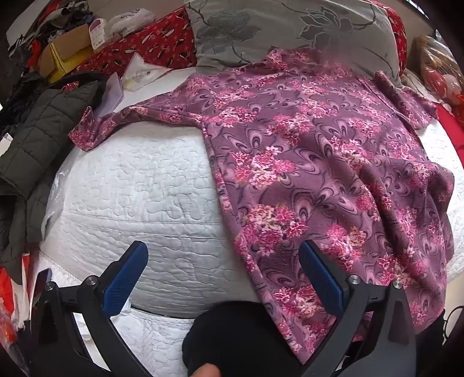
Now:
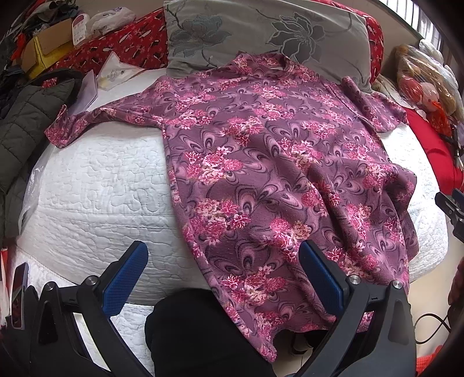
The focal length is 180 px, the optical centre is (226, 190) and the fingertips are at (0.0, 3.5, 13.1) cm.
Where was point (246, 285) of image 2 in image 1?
[297, 298]
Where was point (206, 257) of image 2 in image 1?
[260, 270]
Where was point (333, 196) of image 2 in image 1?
[386, 199]
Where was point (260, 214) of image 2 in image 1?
[317, 220]
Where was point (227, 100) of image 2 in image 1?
[268, 96]
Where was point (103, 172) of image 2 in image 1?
[136, 175]
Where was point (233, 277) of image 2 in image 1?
[285, 290]
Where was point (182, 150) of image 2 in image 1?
[228, 150]
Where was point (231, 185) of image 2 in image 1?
[286, 189]
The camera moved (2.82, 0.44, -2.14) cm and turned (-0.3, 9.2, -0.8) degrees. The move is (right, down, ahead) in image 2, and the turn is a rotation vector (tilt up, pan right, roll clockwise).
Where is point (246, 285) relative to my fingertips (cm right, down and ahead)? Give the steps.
In image 1: (297, 298)
Lens distortion: too large to triangulate
Depth: about 19.0 cm
Right of the camera: about 2.3 cm
Down from the camera: about 11.3 cm
Offset = (right, down, depth) - fingertips = (2.3, 11.3, 19.0) - (0.0, 3.5, 13.1) = (2.3, 7.8, 5.9) cm
If I closed now, would that point be between the fingertips? no
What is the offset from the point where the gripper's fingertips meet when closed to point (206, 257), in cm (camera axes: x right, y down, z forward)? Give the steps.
In image 1: (260, 270)
Lens distortion: too large to triangulate
Depth: about 19.6 cm
Right of the camera: about -2.3 cm
Down from the camera: about 7.7 cm
Offset = (right, down, depth) - fingertips = (-2.3, 7.7, 19.6) - (0.0, 3.5, 13.1) = (-2.3, 4.2, 6.5) cm
If I closed now, would that point be between the fingertips? no
